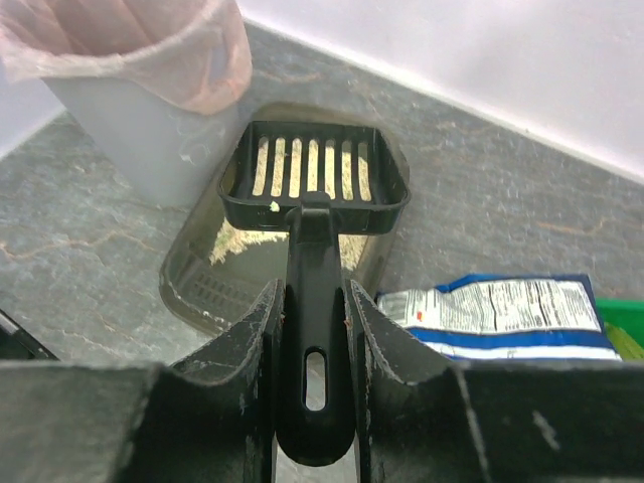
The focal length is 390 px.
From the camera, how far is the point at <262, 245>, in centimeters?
57.5 cm

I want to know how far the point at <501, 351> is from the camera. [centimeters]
42.1 cm

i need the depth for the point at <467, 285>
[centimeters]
46.7 cm

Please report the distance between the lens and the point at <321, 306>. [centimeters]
13.6 cm

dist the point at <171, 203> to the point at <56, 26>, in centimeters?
26.0 cm

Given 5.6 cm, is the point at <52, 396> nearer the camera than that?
Yes

